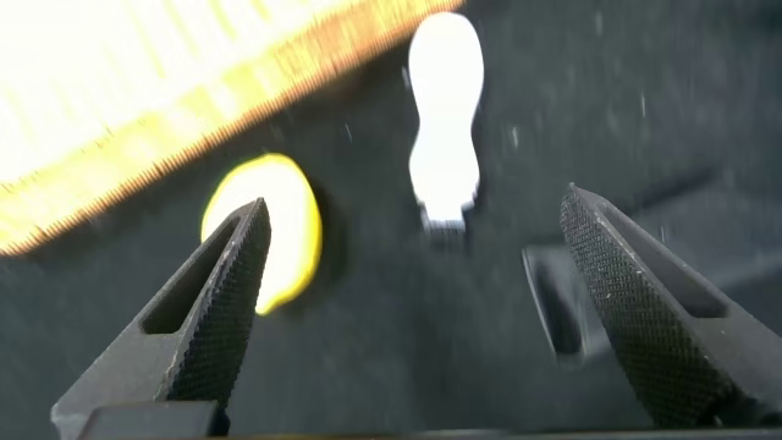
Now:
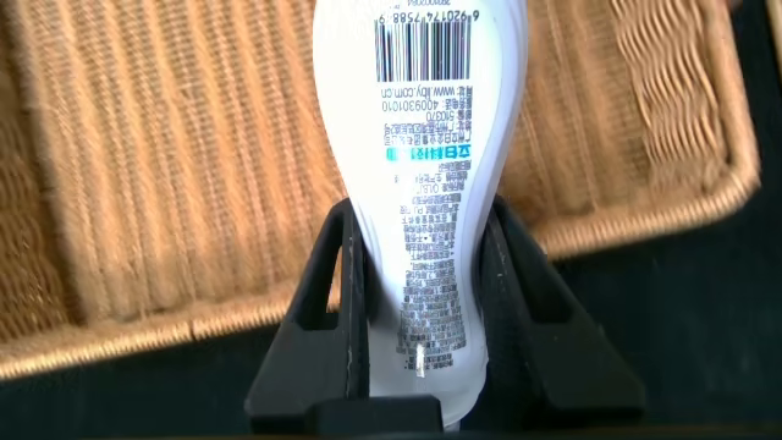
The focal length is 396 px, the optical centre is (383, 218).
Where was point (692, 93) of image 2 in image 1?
out of view
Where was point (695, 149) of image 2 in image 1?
out of view
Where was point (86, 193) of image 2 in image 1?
out of view
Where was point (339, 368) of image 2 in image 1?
on the gripper
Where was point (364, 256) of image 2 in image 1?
on the gripper
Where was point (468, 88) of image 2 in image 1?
out of view
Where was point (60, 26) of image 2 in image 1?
out of view
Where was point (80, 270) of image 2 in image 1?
out of view
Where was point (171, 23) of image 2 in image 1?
out of view
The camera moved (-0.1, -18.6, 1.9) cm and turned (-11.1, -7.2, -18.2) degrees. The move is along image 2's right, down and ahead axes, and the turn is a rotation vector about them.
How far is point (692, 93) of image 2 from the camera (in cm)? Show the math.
Same point in image 1: out of view, so can't triangulate
Depth ≈ 20.0 cm
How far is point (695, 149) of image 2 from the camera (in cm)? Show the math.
Same point in image 1: out of view, so can't triangulate
Depth ≈ 20.0 cm
